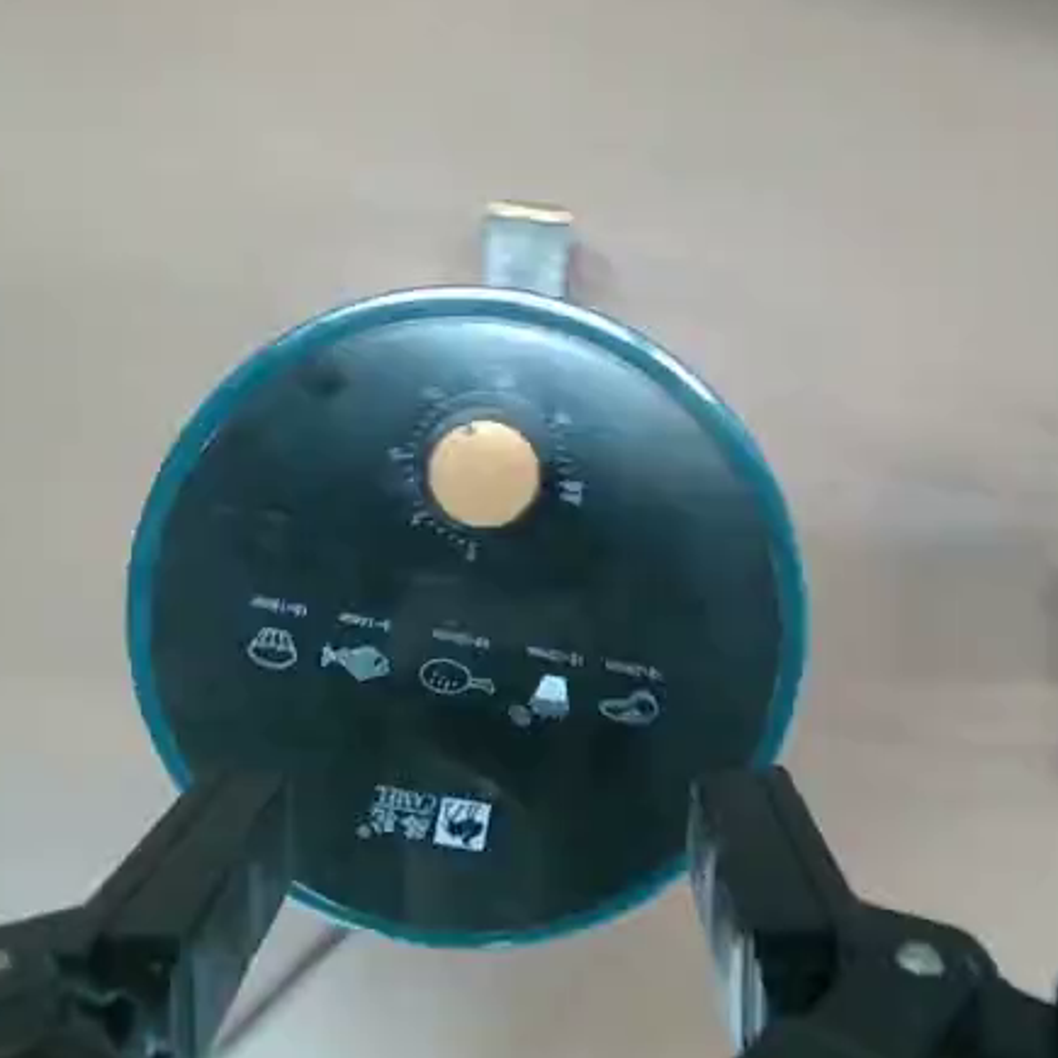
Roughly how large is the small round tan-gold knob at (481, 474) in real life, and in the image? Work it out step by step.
True span ≈ 3.1 cm
Endpoints: (426, 474), (541, 474)
Span in pixels = 541 - 426 = 115 px
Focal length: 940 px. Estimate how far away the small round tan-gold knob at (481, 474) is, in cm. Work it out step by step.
Distance = focal length · true span / span in pixels = 940 · 3.1 / 115 = 25.3 cm
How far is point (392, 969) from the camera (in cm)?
58.5
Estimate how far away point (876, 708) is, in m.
0.56
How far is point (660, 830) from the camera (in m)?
0.30
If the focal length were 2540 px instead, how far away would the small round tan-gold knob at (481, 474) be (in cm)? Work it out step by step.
Distance = focal length · true span / span in pixels = 2540 · 3.1 / 115 = 68.5 cm
